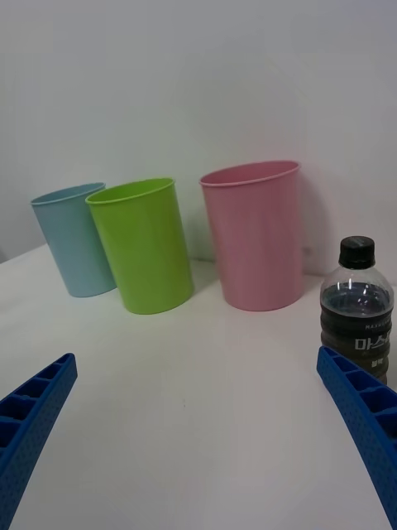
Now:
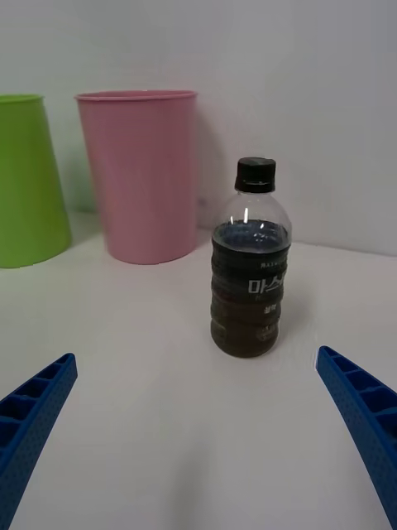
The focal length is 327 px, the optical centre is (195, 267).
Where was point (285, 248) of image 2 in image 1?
[388, 311]
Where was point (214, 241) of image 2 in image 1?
[322, 305]
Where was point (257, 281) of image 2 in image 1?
[363, 340]
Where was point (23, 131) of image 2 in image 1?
[161, 210]
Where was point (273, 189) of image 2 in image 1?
[373, 263]
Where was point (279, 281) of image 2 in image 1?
[385, 339]
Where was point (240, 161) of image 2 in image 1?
[342, 243]
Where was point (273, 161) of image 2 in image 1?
[372, 241]
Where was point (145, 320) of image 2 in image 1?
[262, 364]
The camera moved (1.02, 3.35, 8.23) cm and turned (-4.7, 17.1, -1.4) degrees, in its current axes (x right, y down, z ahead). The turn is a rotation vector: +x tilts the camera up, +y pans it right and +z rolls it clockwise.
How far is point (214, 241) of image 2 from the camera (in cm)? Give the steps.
In image 1: (322, 305)
Lens distortion: small
With the camera's turn undone = (322, 305) rotated by (4.7, -17.1, 1.4) degrees = (218, 278)
Parallax in y = 278 - 241 = 37 px
Pixels from centre = 278 - 267 = 11 px
Depth = (focal length * move down - pixels from centre * move ahead) / parallax = (327 * 3.35 - 11 * 8.23) / 37 = (1095.45 - 90.53) / 37 = 1004.92 / 37 = 27.2 cm
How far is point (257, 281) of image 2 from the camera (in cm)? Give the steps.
In image 1: (363, 340)
Lens distortion: small
With the camera's turn undone = (363, 340) rotated by (4.7, -17.1, 1.4) degrees = (250, 309)
Parallax in y = 309 - 281 = 28 px
Pixels from centre = 309 - 267 = 42 px
Depth = (focal length * move down - pixels from centre * move ahead) / parallax = (327 * 3.35 - 42 * 8.23) / 28 = (1095.45 - 345.66) / 28 = 749.79 / 28 = 26.8 cm
